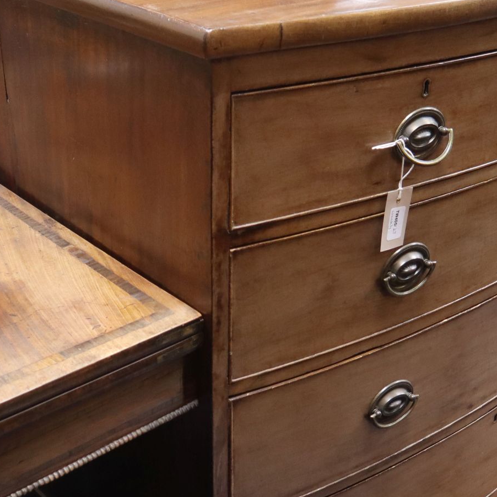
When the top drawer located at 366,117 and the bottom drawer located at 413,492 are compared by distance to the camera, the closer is the top drawer.
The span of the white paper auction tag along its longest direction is 8 cm.
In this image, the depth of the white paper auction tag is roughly 180 cm.
